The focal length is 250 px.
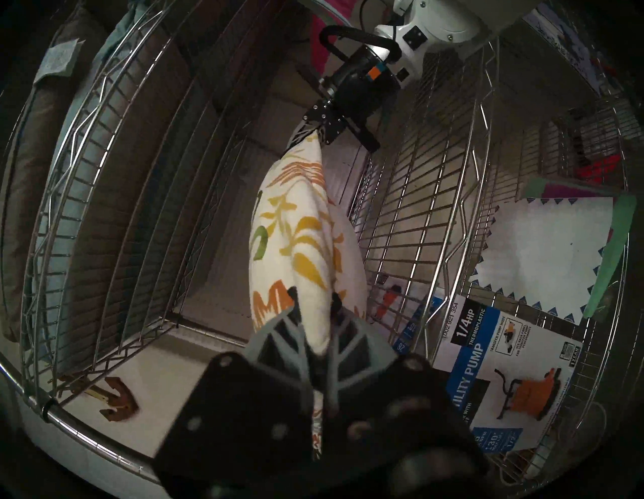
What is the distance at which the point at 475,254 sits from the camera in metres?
0.61

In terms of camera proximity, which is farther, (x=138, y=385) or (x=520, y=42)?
(x=138, y=385)

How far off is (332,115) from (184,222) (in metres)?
0.38

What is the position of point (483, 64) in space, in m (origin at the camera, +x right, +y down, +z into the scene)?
(0.189, -0.213, 0.234)

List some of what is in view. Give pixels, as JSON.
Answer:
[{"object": "cushion", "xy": [296, 244]}, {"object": "shelf", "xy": [417, 195]}]

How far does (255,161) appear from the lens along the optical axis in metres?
0.76

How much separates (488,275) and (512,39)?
20.26 inches

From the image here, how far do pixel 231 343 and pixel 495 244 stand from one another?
68.3 centimetres

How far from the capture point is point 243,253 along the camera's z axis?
0.76 metres

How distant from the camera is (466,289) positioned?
1.941 feet

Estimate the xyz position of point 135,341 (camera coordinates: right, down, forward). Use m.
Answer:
(-0.363, 0.183, 0.429)

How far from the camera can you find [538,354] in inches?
11.19

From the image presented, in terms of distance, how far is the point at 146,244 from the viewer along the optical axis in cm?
37.8

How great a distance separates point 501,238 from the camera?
53.4cm

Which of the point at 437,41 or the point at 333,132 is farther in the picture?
the point at 333,132

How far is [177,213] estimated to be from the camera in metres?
0.46

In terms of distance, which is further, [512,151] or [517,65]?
[512,151]

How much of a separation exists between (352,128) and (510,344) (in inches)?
13.59
